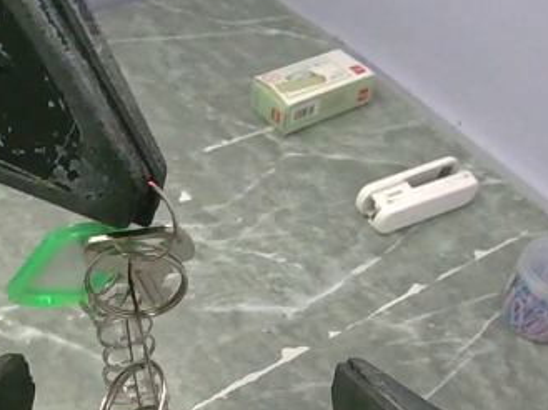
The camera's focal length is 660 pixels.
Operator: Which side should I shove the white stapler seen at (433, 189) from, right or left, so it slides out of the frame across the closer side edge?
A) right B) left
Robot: B
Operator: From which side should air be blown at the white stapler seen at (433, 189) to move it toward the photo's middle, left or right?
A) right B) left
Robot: A
